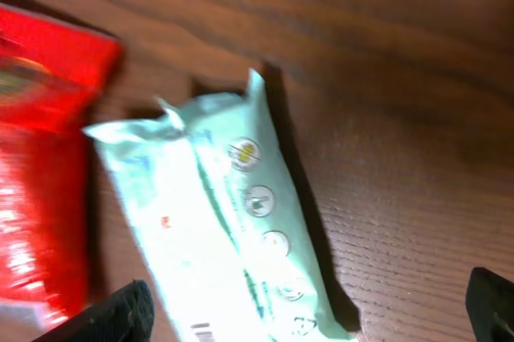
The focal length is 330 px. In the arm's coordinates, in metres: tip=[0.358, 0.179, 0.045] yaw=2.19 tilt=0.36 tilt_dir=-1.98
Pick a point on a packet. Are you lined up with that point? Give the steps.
Packet: pixel (42, 70)
Spot straight below the gripper: (326, 243)
Gap right in the picture ≈ -0.125 m
Gap up in the picture ≈ 0.077 m
Picture right, in the arm's axes = (cos(yaw), sin(yaw)) = (cos(2.19), sin(2.19)) = (-0.580, 0.814)
Picture up, in the arm's axes = (-sin(yaw), cos(yaw)) = (-0.814, -0.580)
Move = gap right × picture right + gap up × picture up = -0.125 × (-0.580, 0.814) + 0.077 × (-0.814, -0.580) = (0.010, -0.146) m
Target = tip + move = (0.358, 0.179) + (0.010, -0.146) = (0.368, 0.033) m
Distance to move = √(0.010² + (-0.146)²) = 0.146 m
Lined up (within 0.02 m)? 0.146 ≥ 0.02, so no
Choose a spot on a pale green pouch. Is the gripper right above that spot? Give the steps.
Pale green pouch: pixel (194, 161)
Spot straight below the gripper: (326, 243)
Gap right in the picture ≈ -0.048 m
Gap up in the picture ≈ 0.038 m
Picture right, in the arm's axes = (cos(yaw), sin(yaw)) = (cos(2.19), sin(2.19)) = (-0.580, 0.814)
Picture up, in the arm's axes = (-sin(yaw), cos(yaw)) = (-0.814, -0.580)
Move = gap right × picture right + gap up × picture up = -0.048 × (-0.580, 0.814) + 0.038 × (-0.814, -0.580) = (-0.003, -0.061) m
Target = tip + move = (0.358, 0.179) + (-0.003, -0.061) = (0.355, 0.118) m
Distance to move = √((-0.003)² + (-0.061)²) = 0.061 m
Lined up (within 0.02 m)? 0.061 ≥ 0.02, so no
